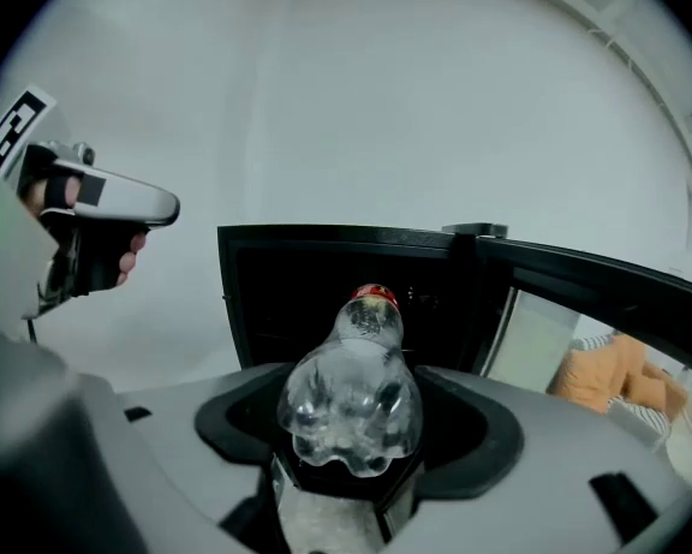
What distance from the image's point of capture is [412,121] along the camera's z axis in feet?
1.456

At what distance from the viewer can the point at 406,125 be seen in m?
0.451

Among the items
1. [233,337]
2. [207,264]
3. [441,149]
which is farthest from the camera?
[207,264]

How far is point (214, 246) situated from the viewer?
1.934ft

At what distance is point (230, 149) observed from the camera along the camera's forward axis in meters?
0.511

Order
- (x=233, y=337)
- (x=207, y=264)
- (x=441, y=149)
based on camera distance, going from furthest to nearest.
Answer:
(x=207, y=264) → (x=441, y=149) → (x=233, y=337)

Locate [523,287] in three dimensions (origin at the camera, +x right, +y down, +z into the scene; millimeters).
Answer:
(169, 10, 130)

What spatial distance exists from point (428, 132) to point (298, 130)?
41.3cm

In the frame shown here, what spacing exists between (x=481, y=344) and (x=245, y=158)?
0.771m

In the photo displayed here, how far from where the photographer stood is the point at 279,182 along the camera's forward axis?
55.4 centimetres

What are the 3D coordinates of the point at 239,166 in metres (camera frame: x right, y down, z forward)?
(-0.367, -0.378, 0.527)

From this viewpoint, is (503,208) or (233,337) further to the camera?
(503,208)

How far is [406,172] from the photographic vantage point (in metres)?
0.491

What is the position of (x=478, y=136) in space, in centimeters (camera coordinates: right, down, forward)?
(41.4, -45.3, 41.1)

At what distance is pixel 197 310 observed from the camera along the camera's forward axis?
0.528 meters

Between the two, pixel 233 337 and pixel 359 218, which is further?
pixel 359 218

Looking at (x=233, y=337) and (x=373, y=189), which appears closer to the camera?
(x=233, y=337)

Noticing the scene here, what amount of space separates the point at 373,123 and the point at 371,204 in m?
0.266

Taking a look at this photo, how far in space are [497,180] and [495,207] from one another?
89 mm

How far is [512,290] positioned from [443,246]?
0.094 meters

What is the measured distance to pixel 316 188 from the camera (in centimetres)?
54.6

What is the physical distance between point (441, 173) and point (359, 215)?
287 mm

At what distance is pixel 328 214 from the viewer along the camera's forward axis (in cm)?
56.2
